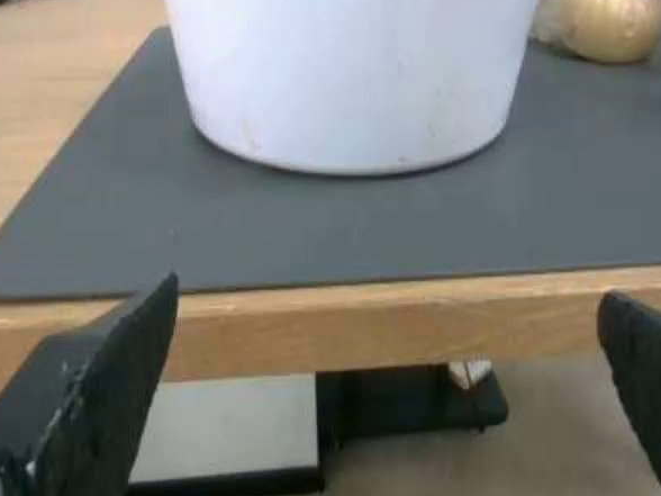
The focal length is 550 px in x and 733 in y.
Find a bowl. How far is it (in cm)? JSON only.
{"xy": [356, 37], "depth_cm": 23.2}
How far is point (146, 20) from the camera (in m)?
0.56
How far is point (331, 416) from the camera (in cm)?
118.5
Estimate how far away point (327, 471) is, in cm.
118.8
